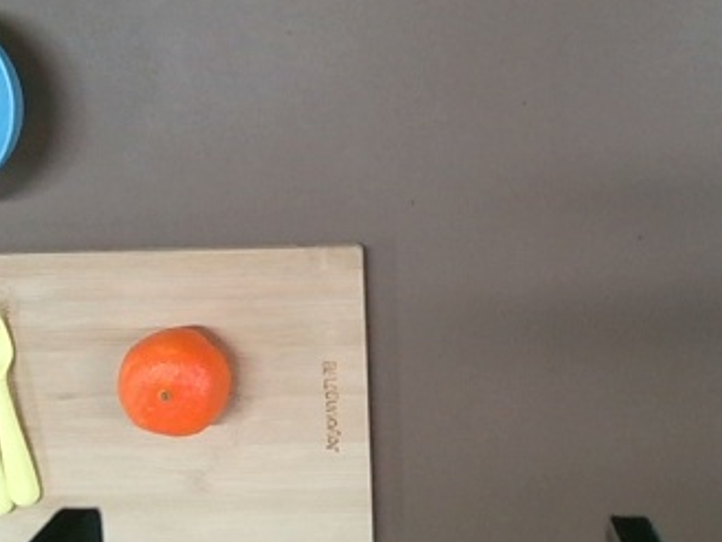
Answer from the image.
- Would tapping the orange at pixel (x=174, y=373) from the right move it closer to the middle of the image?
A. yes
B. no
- B
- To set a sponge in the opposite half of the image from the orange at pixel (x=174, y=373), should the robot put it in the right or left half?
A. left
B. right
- B
